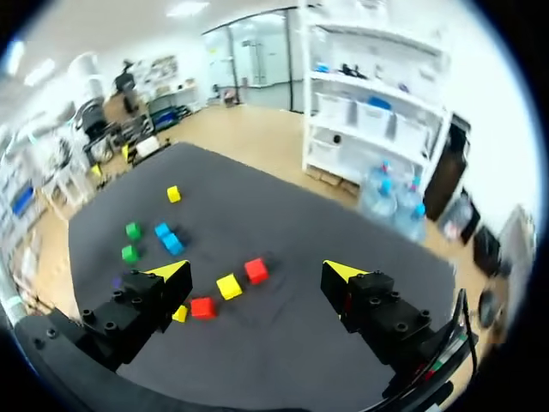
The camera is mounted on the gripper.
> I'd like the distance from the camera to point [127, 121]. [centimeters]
189.8
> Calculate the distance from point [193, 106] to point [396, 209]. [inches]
197.7
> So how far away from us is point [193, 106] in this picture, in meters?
4.211
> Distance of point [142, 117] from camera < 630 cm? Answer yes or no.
yes
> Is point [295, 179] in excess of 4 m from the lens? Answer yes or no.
no
